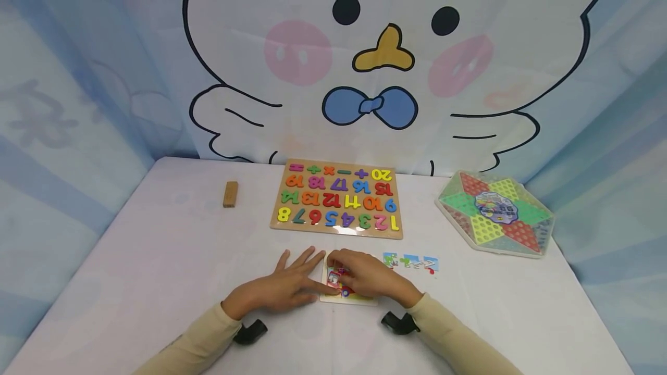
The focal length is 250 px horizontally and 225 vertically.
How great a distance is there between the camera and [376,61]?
0.469 meters

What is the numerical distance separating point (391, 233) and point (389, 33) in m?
0.434

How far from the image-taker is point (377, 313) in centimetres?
46.2

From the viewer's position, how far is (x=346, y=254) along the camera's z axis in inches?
18.39

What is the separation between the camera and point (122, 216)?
547 mm

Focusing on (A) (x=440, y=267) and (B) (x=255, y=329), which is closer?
(B) (x=255, y=329)

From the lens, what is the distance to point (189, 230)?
1.777 ft

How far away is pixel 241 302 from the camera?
382 mm

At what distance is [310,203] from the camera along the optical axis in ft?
1.988

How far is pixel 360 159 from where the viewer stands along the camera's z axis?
681mm

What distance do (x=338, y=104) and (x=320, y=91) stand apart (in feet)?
0.164

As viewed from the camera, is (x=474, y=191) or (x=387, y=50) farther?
(x=474, y=191)

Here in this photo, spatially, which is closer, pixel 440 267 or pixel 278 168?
pixel 440 267

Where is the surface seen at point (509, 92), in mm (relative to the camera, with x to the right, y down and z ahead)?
(356, -213, 505)

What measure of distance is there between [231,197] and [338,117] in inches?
12.64

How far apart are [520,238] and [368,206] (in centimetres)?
35.3

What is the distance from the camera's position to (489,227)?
58.3cm

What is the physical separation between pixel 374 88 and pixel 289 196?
1.070 feet

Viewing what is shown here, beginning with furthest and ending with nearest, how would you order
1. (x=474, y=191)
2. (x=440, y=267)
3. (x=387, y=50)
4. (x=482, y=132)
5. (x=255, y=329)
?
1. (x=474, y=191)
2. (x=482, y=132)
3. (x=440, y=267)
4. (x=387, y=50)
5. (x=255, y=329)

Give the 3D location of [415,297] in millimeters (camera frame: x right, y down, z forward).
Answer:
(133, 190, 402)

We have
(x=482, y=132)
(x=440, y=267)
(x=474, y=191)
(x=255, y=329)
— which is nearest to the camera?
(x=255, y=329)

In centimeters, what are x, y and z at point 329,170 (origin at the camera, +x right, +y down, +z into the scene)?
(-0.4, -5.5, 67.8)

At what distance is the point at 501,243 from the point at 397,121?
380 mm
